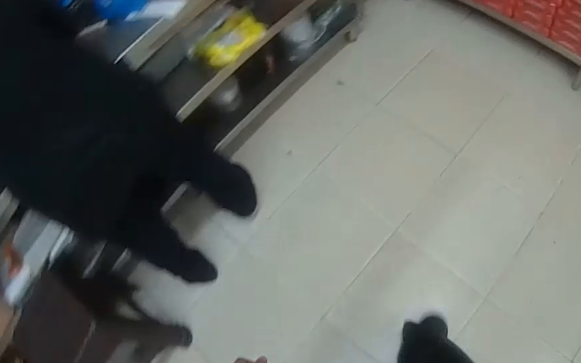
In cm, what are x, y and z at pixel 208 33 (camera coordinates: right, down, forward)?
(-29.1, -50.0, 133.2)

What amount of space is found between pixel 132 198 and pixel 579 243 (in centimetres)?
160.5

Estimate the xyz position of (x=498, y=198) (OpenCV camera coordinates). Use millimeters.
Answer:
(756, 55, 1377)

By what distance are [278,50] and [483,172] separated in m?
0.938

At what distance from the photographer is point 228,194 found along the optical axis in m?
1.486

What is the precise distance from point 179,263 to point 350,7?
4.039ft

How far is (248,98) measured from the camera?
1564 mm

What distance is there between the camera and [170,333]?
4.494ft

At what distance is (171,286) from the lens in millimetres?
1423

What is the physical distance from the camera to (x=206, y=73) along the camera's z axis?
1463mm

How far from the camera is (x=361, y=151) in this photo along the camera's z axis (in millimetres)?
1583

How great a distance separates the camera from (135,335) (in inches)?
52.28

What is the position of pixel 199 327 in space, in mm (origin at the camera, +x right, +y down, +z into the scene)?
(-340, 510, 1401)

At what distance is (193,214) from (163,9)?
74.7 centimetres

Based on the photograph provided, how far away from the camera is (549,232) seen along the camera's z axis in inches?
50.24

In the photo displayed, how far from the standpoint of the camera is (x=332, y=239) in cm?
142.9
